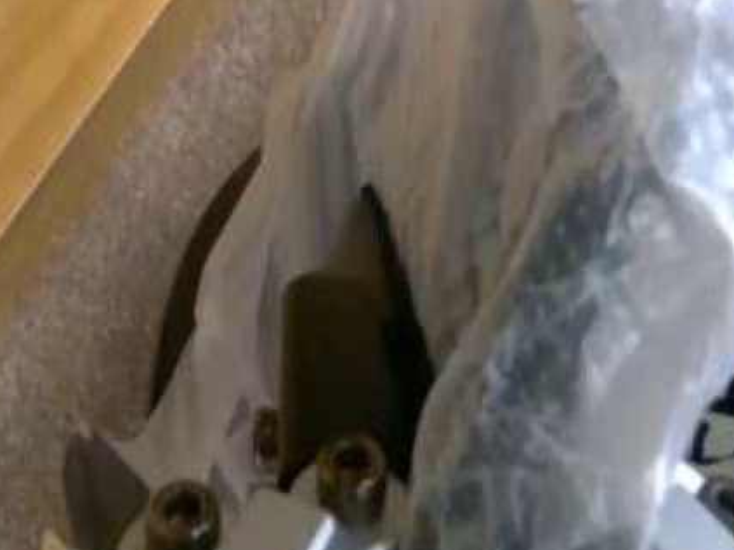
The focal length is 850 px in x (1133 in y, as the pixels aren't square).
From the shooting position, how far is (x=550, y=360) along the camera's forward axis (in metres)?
0.091

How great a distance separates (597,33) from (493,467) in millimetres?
38

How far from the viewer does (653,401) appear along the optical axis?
3.59 inches

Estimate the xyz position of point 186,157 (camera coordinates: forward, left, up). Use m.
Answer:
(0.390, 0.085, 0.041)

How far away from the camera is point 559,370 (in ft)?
0.298

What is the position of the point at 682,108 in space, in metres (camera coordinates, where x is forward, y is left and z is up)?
(0.093, -0.034, 0.014)

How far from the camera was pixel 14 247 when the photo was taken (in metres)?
0.293

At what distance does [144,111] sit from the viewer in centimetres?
36.8

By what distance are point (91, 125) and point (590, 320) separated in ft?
0.803

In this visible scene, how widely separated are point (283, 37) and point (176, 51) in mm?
85

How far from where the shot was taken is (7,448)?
1.105 ft

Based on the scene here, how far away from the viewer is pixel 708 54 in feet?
0.311

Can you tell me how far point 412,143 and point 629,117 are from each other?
1.73 inches

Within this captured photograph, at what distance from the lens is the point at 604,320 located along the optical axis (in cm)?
9.1

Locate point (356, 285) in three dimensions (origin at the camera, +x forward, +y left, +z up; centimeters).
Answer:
(13.0, 0.2, -0.1)

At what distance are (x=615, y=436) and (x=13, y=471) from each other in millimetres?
303

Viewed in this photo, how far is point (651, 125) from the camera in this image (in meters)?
0.092

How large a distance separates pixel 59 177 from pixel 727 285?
0.257 meters
